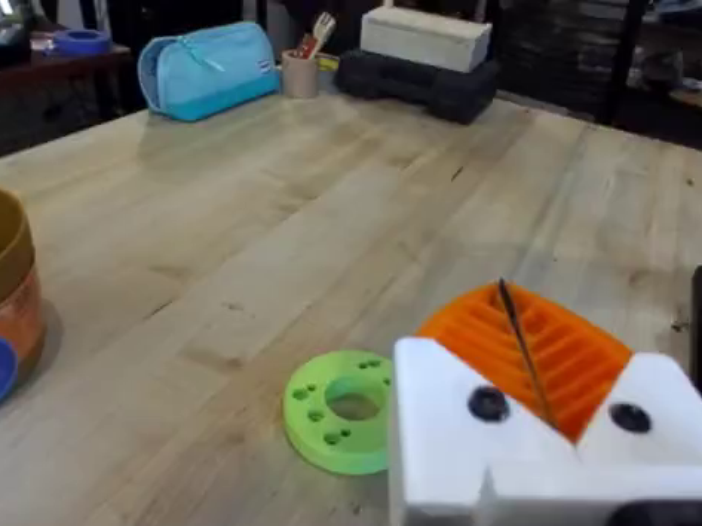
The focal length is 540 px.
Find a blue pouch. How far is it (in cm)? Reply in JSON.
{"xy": [204, 69], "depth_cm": 73.7}
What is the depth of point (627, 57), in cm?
145.7
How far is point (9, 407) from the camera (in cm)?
33.4
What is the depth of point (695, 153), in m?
0.818
